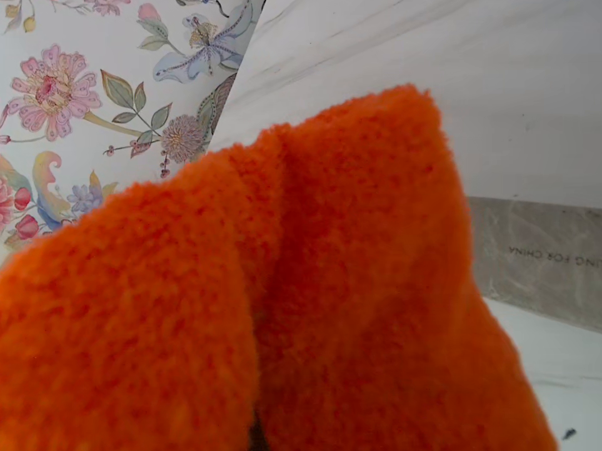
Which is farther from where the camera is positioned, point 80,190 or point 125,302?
point 80,190

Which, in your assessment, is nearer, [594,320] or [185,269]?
[185,269]

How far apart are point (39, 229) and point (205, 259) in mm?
773

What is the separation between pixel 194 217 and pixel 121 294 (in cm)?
1.6

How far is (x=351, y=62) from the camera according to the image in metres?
0.537

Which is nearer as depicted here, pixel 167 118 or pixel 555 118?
pixel 555 118

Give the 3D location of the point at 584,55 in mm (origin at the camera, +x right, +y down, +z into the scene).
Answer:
(204, -122, 364)

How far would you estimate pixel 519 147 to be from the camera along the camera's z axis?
0.383 m

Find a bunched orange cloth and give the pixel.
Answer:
(187, 313)

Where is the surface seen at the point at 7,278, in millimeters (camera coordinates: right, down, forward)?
(-42, 8, 53)

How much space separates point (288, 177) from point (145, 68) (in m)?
0.727

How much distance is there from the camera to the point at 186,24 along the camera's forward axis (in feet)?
2.358

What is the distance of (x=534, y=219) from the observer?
334 millimetres

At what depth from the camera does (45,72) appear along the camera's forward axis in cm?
60.1

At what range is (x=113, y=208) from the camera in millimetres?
62

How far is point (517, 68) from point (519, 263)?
6.35 inches

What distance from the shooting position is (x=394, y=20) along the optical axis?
500mm

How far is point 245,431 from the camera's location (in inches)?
2.73
